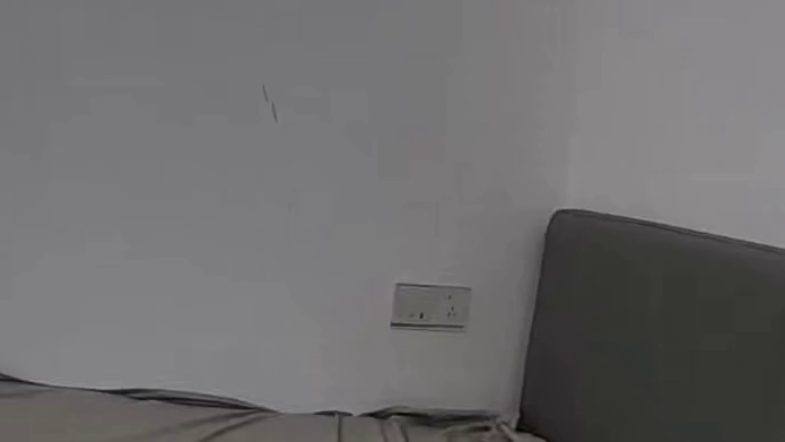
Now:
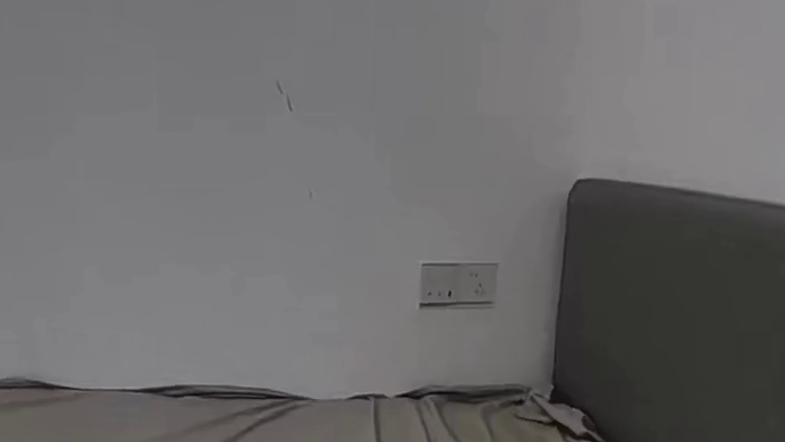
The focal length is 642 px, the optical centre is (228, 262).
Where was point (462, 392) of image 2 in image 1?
[427, 415]
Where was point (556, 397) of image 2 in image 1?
[521, 426]
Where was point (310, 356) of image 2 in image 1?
[277, 368]
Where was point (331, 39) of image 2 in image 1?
[321, 52]
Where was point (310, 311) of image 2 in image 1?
[280, 323]
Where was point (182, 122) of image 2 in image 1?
[166, 125]
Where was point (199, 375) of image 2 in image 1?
[165, 380]
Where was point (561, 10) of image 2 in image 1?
[554, 41]
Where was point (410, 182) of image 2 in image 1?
[390, 201]
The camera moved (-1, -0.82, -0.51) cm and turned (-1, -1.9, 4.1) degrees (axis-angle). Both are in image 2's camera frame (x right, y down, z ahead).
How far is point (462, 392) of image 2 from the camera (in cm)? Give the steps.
Match in image 1: (427, 415)
Lens distortion: too large to triangulate
Depth by eye: about 140.8 cm
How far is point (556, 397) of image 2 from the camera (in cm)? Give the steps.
Match in image 1: (521, 426)
Lens distortion: too large to triangulate
Depth by eye: about 133.6 cm
